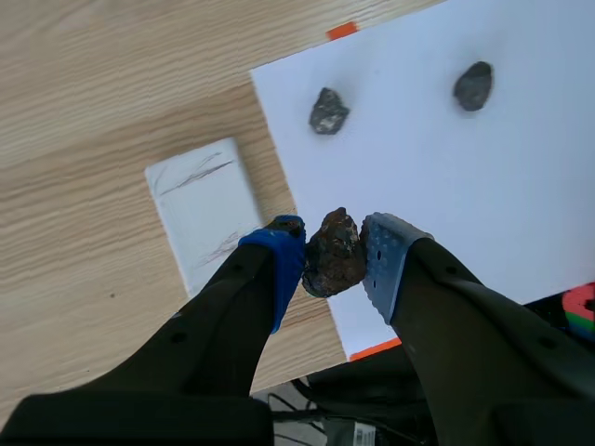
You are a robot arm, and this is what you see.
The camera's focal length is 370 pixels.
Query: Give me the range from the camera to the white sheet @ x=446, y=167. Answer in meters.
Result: roughly 0.246 meters
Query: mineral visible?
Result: yes
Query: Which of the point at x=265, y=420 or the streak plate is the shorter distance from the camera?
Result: the point at x=265, y=420
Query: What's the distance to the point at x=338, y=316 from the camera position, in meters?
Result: roughly 0.250 meters
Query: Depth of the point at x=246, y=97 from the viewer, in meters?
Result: roughly 0.246 meters
